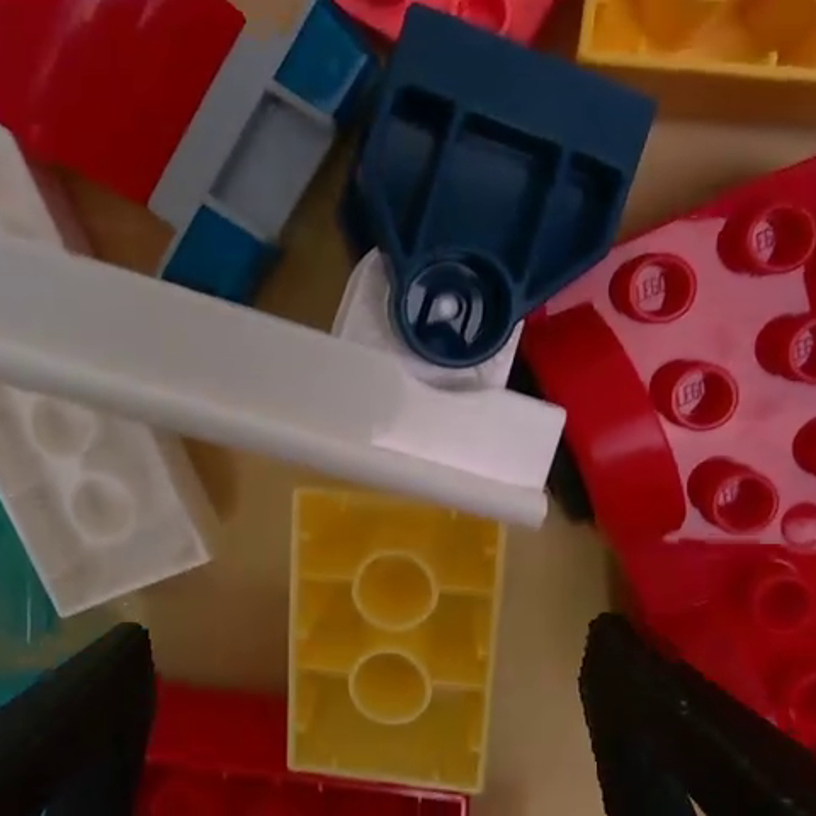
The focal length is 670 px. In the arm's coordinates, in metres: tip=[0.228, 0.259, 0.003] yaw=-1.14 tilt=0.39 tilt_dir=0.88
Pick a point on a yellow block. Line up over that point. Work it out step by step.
Yellow block: pixel (393, 638)
Where the gripper would land: (380, 629)
Error right in the image: about 0.002 m
Error up in the image: about -0.002 m
Image right, in the arm's axes = (cos(yaw), sin(yaw)) = (cos(-1.14), sin(-1.14)) = (0.418, -0.909)
Image up, in the arm's axes = (-sin(yaw), cos(yaw)) = (0.909, 0.418)
Move = error right * image right + error up * image up = 0.002 * (0.418, -0.909) + (-0.002) * (0.909, 0.418) = (-0.001, -0.003) m
New position = tip + move = (0.228, 0.259) + (-0.001, -0.003) = (0.227, 0.256) m
Length of the move = sqrt((-0.001)^2 + (-0.003)^2) = 0.003 m
Lined up before moving (within 0.02 m)? 0.003 < 0.02, so yes
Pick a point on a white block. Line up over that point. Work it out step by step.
White block: pixel (63, 459)
Where the gripper would land: (380, 629)
Error right in the image: about -0.056 m
Error up in the image: about 0.025 m
Image right, in the arm's axes = (cos(yaw), sin(yaw)) = (cos(-1.14), sin(-1.14)) = (0.418, -0.909)
Image up, in the arm's axes = (-sin(yaw), cos(yaw)) = (0.909, 0.418)
Move = error right * image right + error up * image up = -0.056 * (0.418, -0.909) + 0.025 * (0.909, 0.418) = (-0.001, 0.061) m
New position = tip + move = (0.228, 0.259) + (-0.001, 0.061) = (0.227, 0.320) m
Length of the move = sqrt((-0.001)^2 + 0.061^2) = 0.061 m
Lined up before moving (within 0.02 m)? 0.061 >= 0.02, so no
